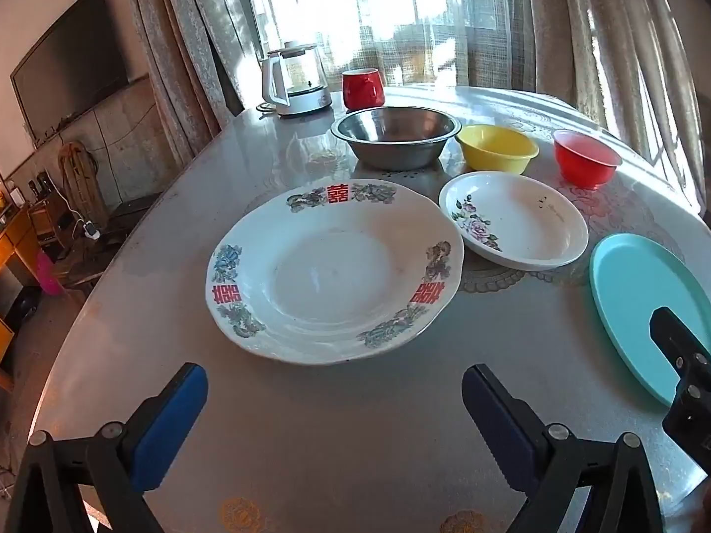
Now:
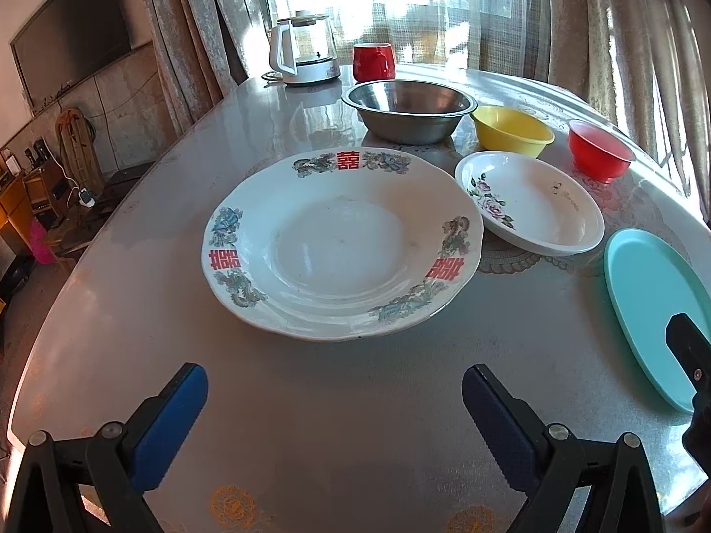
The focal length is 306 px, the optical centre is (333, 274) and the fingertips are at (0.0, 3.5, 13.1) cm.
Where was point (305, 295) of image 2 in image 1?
[301, 324]
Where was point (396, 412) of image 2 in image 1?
[386, 425]
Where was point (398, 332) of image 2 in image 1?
[383, 355]
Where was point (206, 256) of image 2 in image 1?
[210, 291]
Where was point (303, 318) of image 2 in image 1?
[298, 345]
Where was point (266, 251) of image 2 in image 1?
[264, 285]
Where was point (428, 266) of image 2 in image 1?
[412, 291]
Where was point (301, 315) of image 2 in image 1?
[296, 343]
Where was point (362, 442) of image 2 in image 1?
[357, 455]
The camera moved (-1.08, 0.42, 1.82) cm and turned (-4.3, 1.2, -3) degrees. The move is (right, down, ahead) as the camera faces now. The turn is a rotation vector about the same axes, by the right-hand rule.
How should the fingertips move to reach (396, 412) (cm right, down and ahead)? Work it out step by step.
In image 1: (386, 425)
Lens distortion: significant, but it mostly cancels in the depth
With the camera's turn undone = (386, 425) rotated by (4.3, -1.2, 3) degrees = (371, 399)
Disparity in x = 371 − 396 = -25 px
Pixels from centre = 371 − 333 = 38 px
Depth = (focal length × move right − pixels from centre × move ahead) / disparity = (306 × (-1.08) − 38 × 1.82) / (-25) = (-330.48 − 69.16) / (-25) = -399.64 / (-25) = 16.0 cm
Right of the camera ≈ 3.6 cm
Down from the camera ≈ 7.9 cm
From the fingertips = (right, down, depth) − fingertips = (3.6, 7.9, 16.0) − (0.0, 3.5, 13.1) = (3.6, 4.4, 2.9) cm
Would the fingertips close on that exact spot? no
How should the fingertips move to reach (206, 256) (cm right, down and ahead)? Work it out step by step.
In image 1: (210, 291)
Lens distortion: small
With the camera's turn undone = (210, 291) rotated by (4.3, -1.2, 3) degrees = (202, 261)
Disparity in y = 261 − 256 = 5 px, too small to triangulate
Depth by eye ≈ 19.6 cm
Right of the camera ≈ -8.7 cm
Down from the camera ≈ -1.2 cm
From the fingertips = (right, down, depth) − fingertips = (-8.7, -1.2, 19.6) − (0.0, 3.5, 13.1) = (-8.7, -4.7, 6.5) cm
Would the fingertips close on that exact spot? no
